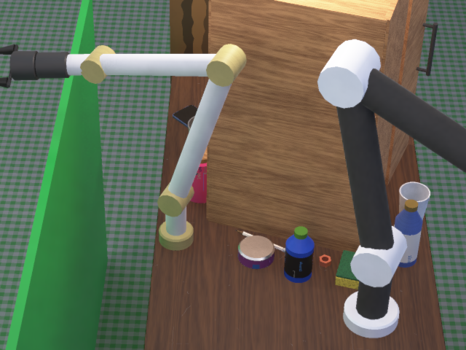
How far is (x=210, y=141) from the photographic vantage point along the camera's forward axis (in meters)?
2.775

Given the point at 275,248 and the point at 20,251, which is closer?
the point at 275,248

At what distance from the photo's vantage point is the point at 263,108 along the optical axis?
267.0 cm

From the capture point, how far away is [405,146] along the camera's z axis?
3.155m

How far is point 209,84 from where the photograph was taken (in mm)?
2531

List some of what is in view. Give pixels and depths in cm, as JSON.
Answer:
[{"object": "can", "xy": [255, 252], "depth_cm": 280.0}]

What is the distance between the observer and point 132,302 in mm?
3870

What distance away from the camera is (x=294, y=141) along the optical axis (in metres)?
2.702

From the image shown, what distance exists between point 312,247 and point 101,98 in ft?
7.021

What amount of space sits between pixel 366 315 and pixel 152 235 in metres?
1.575

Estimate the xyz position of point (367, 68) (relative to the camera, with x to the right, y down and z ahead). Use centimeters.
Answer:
(25.3, -20.0, 229.2)

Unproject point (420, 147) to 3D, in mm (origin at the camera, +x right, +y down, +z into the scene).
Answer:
(696, -101, 4515)

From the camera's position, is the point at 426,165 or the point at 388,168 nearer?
the point at 388,168

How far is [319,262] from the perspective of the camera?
282.9 cm

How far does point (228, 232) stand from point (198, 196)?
0.128 meters

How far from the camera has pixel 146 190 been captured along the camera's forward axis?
14.078 ft

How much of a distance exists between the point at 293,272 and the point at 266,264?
0.245 ft
